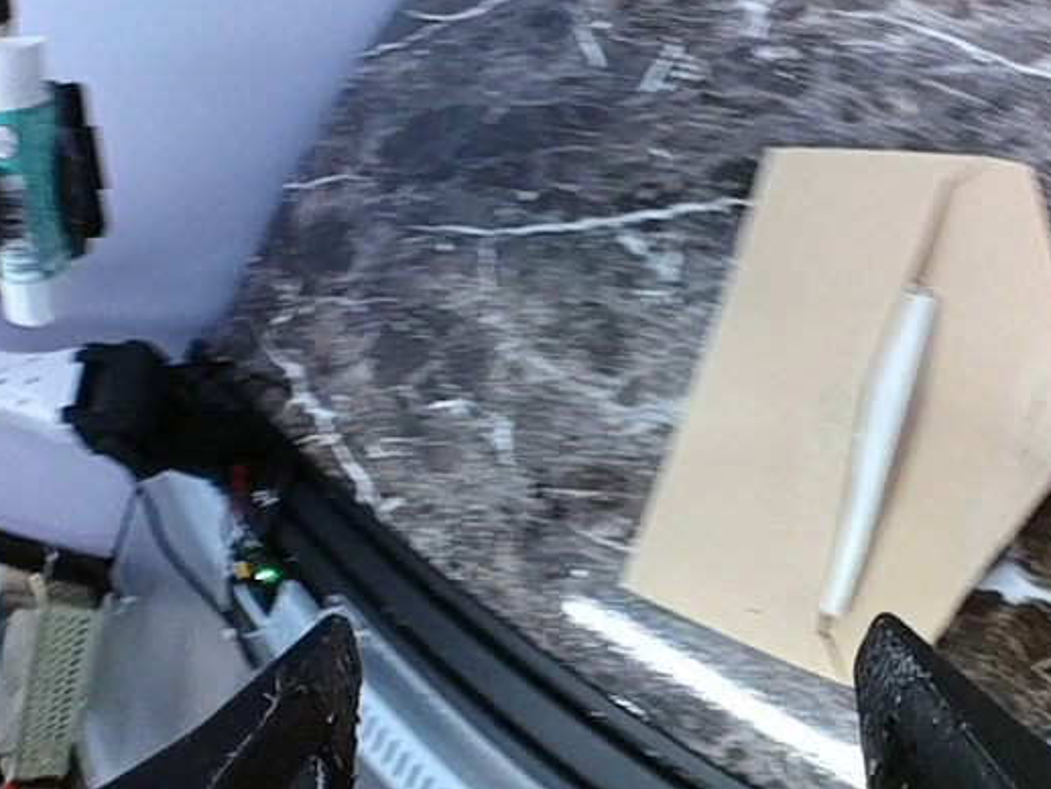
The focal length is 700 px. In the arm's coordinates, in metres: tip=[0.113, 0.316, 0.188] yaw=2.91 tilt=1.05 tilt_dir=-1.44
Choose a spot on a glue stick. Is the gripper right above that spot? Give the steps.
Glue stick: at (29, 304)
Where the gripper would land: (864, 640)
Offset right in the image ≈ -0.158 m
Offset up in the image ≈ 0.077 m
Image right, in the arm's axes = (cos(yaw), sin(yaw)) = (cos(2.91), sin(2.91)) = (-0.973, 0.230)
Image up, in the arm's axes = (-sin(yaw), cos(yaw)) = (-0.230, -0.973)
Move = offset right × image right + offset up × image up = -0.158 × (-0.973, 0.230) + 0.077 × (-0.230, -0.973) = (0.136, -0.111) m
Target = tip + move = (0.113, 0.316) + (0.136, -0.111) = (0.249, 0.205) m
Distance to move = √(0.136² + (-0.111)²) = 0.176 m
Lined up (within 0.02 m)? 0.176 ≥ 0.02, so no
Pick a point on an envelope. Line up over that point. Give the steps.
Envelope: at (848, 230)
Where the gripper would land: (864, 640)
Offset right in the image ≈ 0.019 m, after correcting for the viewing angle (in raw pixels, the point is left of the landing spot)
Offset up in the image ≈ 0.168 m
Image right, in the arm's axes = (cos(yaw), sin(yaw)) = (cos(2.91), sin(2.91)) = (-0.973, 0.230)
Image up, in the arm's axes = (-sin(yaw), cos(yaw)) = (-0.230, -0.973)
Move = offset right × image right + offset up × image up = 0.019 × (-0.973, 0.230) + 0.168 × (-0.230, -0.973) = (-0.057, -0.159) m
Target = tip + move = (0.113, 0.316) + (-0.057, -0.159) = (0.056, 0.157) m
Distance to move = √((-0.057)² + (-0.159)²) = 0.169 m
Lined up before moving (within 0.02 m)? 0.169 ≥ 0.02, so no
